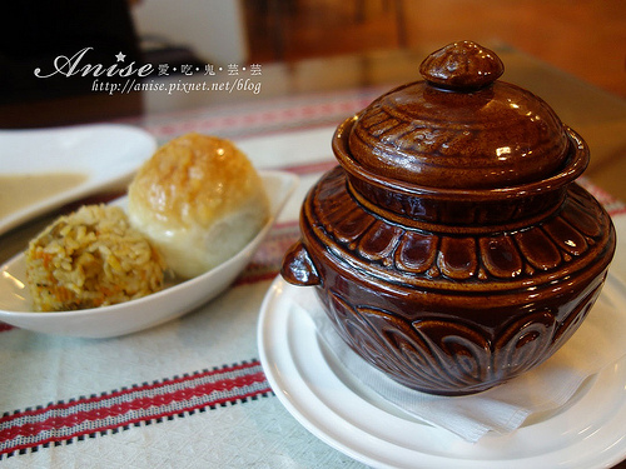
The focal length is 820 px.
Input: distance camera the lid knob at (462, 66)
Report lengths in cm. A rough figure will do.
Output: 32 centimeters
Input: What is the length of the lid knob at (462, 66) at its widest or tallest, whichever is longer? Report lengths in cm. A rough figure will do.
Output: 3 centimeters
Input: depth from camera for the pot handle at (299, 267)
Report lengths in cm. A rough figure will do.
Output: 36 centimeters
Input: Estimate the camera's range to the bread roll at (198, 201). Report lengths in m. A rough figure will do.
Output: 0.42 meters
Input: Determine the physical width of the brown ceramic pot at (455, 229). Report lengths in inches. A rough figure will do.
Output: 5 inches
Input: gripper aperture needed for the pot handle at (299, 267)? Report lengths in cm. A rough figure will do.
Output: 2 centimeters
